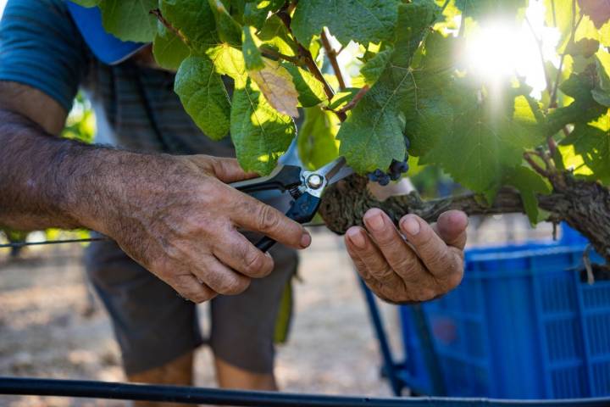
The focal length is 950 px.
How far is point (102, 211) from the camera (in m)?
0.85
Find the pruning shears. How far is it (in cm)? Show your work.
Position in the image: (296, 189)
Edges: (242, 192), (350, 168)
Size in pixels = √((350 − 242)² + (192 − 168)²) = 111 px
Real size ≈ 10.0 cm
Depth = focal length × real size ÷ size in pixels = 950 × 10.0 ÷ 111 = 85.6 cm
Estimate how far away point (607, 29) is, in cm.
80.0
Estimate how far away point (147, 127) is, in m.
1.27
